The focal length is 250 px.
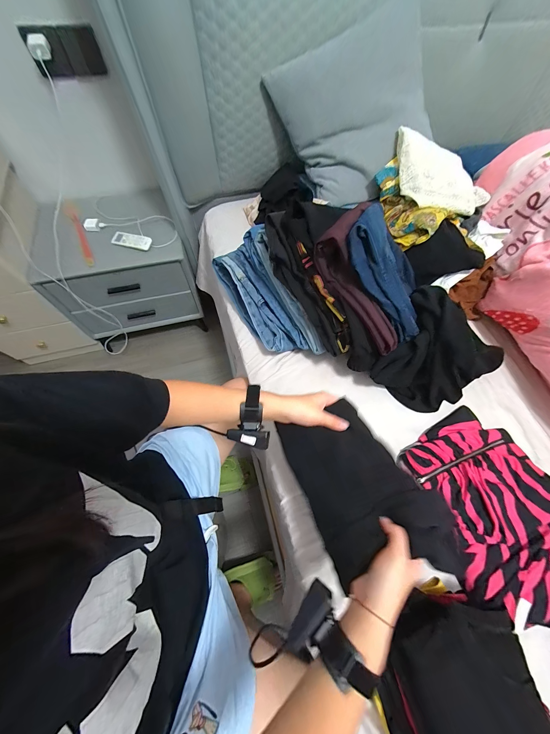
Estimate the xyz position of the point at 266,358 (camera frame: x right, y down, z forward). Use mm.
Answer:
(-22, -21, 645)

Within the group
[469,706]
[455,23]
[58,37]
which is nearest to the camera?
[469,706]

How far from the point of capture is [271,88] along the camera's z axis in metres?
0.67

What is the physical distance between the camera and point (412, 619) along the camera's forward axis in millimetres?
354

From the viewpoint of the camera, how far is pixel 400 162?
0.66 meters

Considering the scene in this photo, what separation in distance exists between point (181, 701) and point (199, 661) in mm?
42

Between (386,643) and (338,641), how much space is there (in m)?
0.05

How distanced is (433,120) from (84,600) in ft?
4.84

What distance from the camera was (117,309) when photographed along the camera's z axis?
1.00 m

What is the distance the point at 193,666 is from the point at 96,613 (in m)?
0.31

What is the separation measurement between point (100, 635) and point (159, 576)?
0.751 ft

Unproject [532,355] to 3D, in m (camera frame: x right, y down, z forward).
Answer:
(0.605, -0.027, 0.595)

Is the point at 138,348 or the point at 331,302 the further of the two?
the point at 138,348

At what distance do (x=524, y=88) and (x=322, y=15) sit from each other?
773mm

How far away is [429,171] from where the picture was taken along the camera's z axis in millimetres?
647

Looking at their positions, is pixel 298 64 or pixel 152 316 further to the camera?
pixel 152 316

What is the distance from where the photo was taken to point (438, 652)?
322 millimetres

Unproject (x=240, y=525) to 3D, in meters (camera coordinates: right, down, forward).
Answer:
(-0.128, 0.588, 0.938)

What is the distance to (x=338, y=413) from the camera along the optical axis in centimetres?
43.8

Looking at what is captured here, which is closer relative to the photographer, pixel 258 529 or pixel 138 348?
pixel 258 529

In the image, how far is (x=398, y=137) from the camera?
2.207ft

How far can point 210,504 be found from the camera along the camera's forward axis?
540 millimetres

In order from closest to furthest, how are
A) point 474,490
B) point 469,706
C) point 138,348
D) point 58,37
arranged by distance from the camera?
point 469,706 → point 474,490 → point 58,37 → point 138,348
